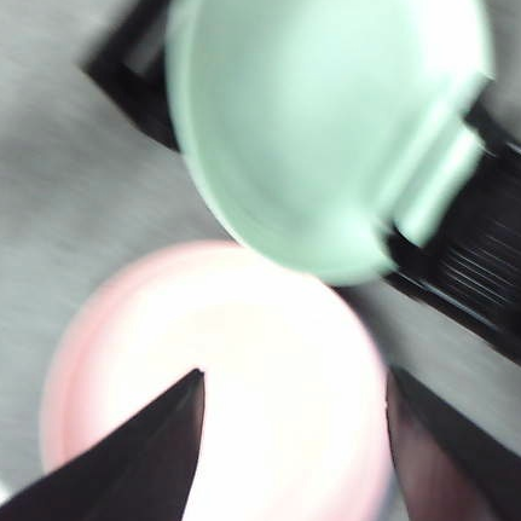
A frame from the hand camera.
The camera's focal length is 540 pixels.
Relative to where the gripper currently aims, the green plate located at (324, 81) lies 1.8 centimetres right and 5.1 centimetres up.
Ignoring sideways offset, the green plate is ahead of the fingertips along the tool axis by 23.3 centimetres.
